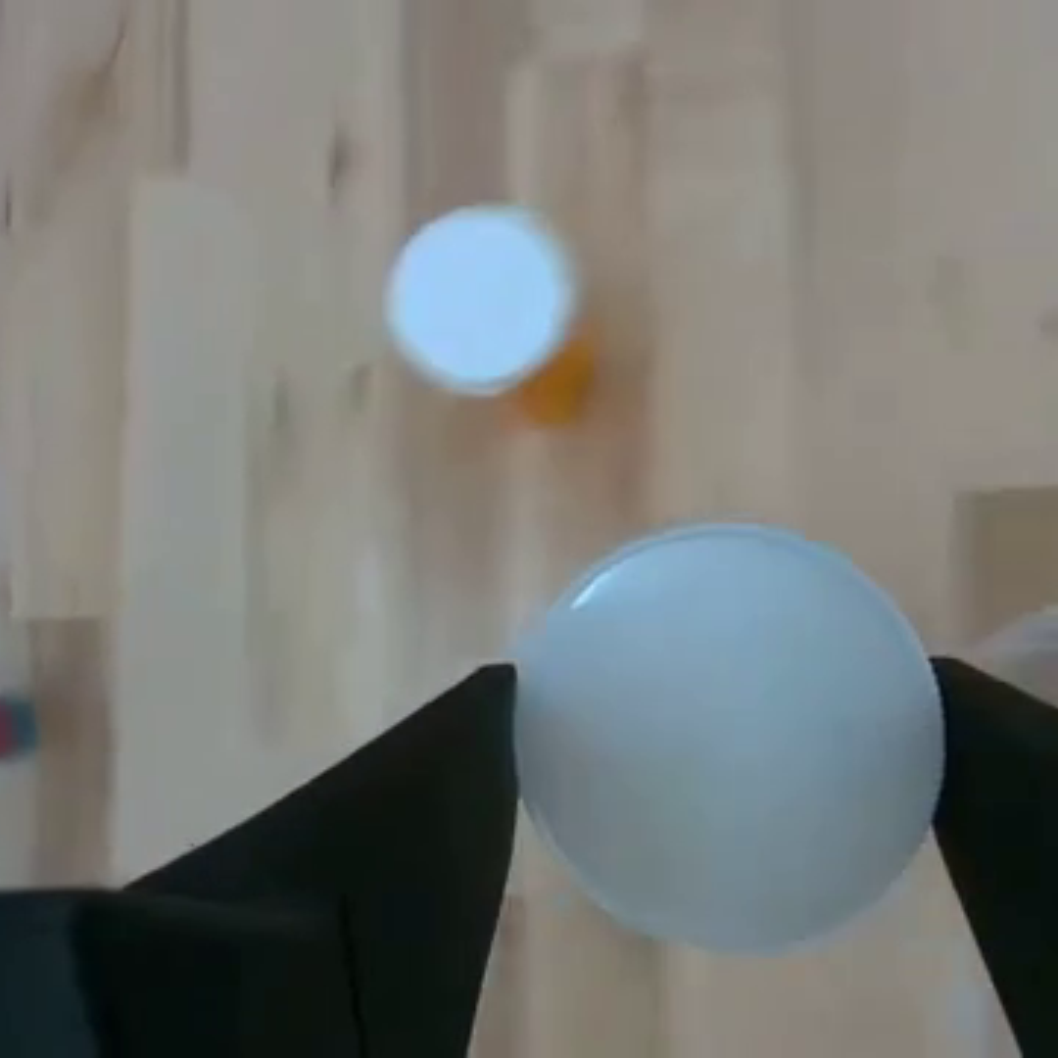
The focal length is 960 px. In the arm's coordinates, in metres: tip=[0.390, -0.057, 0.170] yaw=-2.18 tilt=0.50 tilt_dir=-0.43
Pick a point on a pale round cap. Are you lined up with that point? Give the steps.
Pale round cap: pixel (730, 709)
Going straight down, the gripper lands at: (713, 705)
Error right in the picture ≈ 0.001 m
Error up in the picture ≈ 0.000 m
Picture right, in the arm's axes = (cos(yaw), sin(yaw)) = (cos(-2.18), sin(-2.18)) = (-0.572, -0.820)
Picture up, in the arm's axes = (-sin(yaw), cos(yaw)) = (0.820, -0.572)
Move = error right × picture right + error up × picture up = 0.001 × (-0.572, -0.820) + 0.000 × (0.820, -0.572) = (-0.001, -0.001) m
Goal = tip + move = (0.390, -0.057) + (-0.001, -0.001) = (0.389, -0.058) m
Length of the move = √((-0.001)² + (-0.001)²) = 0.001 m
Lined up (within 0.02 m)? 0.001 < 0.02, so yes
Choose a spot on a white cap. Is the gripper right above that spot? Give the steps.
White cap: pixel (483, 280)
Going straight down, the gripper lands at: (713, 705)
Error right in the picture ≈ -0.056 m
Error up in the picture ≈ 0.100 m
Picture right, in the arm's axes = (cos(yaw), sin(yaw)) = (cos(-2.18), sin(-2.18)) = (-0.572, -0.820)
Picture up, in the arm's axes = (-sin(yaw), cos(yaw)) = (0.820, -0.572)
Move = error right × picture right + error up × picture up = -0.056 × (-0.572, -0.820) + 0.100 × (0.820, -0.572) = (0.114, -0.011) m
Goal = tip + move = (0.390, -0.057) + (0.114, -0.011) = (0.504, -0.068) m
Length of the move = √(0.114² + (-0.011)²) = 0.115 m
Lined up (within 0.02 m)? 0.115 ≥ 0.02, so no
